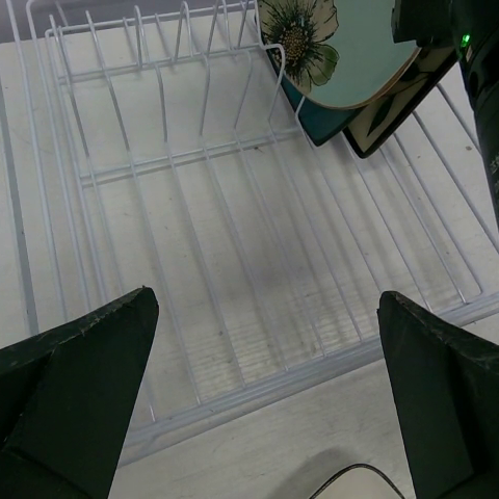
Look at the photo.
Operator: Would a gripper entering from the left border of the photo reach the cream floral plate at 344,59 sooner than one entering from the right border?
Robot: no
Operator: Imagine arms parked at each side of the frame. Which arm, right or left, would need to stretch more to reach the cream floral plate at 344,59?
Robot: left
